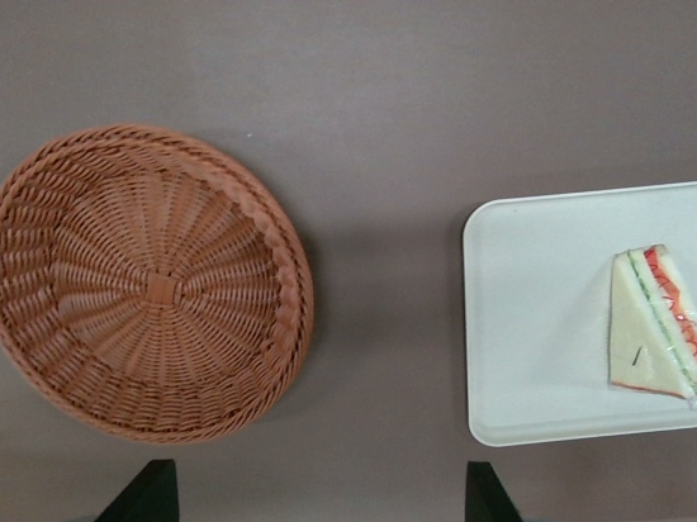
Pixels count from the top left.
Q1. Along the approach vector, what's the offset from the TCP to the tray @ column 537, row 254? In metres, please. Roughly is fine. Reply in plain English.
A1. The approach-axis offset between the TCP and the tray @ column 537, row 254 is 0.33 m.

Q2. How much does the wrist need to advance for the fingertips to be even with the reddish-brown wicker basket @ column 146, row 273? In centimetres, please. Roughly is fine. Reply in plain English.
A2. The forward offset of the reddish-brown wicker basket @ column 146, row 273 from the gripper's fingertips along the tool axis is 31 cm.

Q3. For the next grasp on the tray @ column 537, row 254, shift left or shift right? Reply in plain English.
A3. The side of the gripper that the tray @ column 537, row 254 is on is the right.

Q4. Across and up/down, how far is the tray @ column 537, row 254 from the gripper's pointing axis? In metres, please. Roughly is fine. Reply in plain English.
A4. The sideways and vertical offset from the gripper's axis to the tray @ column 537, row 254 is 0.19 m to the right and 0.05 m up.

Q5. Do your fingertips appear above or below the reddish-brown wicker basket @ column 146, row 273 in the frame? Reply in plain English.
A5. In the frame, the fingertips are below the reddish-brown wicker basket @ column 146, row 273.

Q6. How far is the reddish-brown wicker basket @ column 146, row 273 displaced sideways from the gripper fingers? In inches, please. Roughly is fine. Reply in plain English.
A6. Centering the tool tip on the reddish-brown wicker basket @ column 146, row 273 calls for a sideways translation of 8 in to the left.

